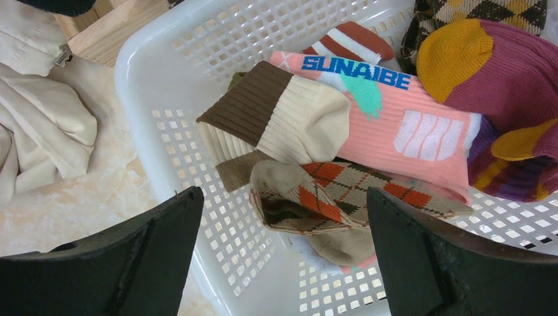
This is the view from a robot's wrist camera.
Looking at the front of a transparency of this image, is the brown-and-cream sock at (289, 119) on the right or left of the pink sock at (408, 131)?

left

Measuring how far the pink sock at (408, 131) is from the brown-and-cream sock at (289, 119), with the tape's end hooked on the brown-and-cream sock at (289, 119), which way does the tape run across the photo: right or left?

right

